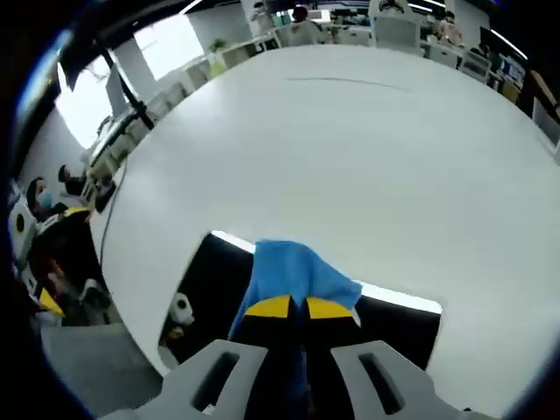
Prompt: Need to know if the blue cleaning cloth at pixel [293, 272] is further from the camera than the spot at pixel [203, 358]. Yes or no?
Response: yes

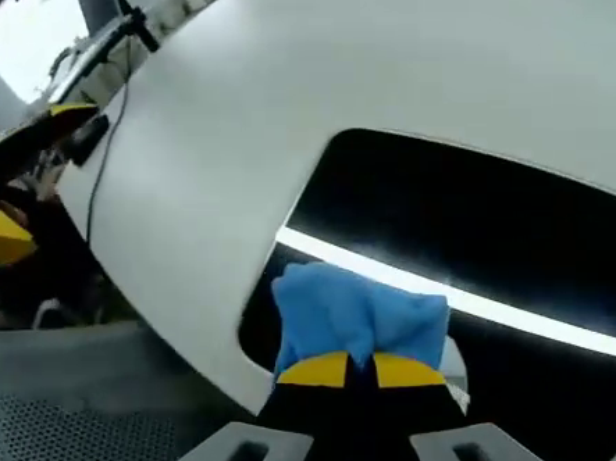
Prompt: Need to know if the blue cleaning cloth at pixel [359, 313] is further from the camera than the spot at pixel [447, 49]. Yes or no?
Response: no

